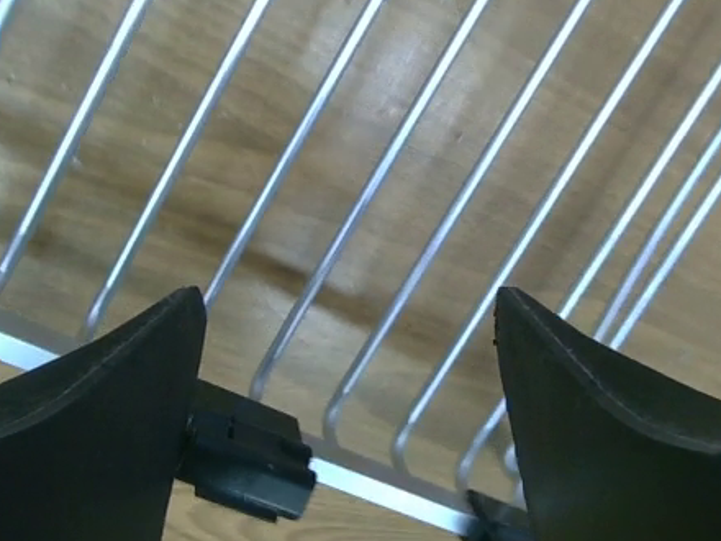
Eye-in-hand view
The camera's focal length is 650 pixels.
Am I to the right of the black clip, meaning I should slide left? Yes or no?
Yes.

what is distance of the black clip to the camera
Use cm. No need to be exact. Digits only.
14

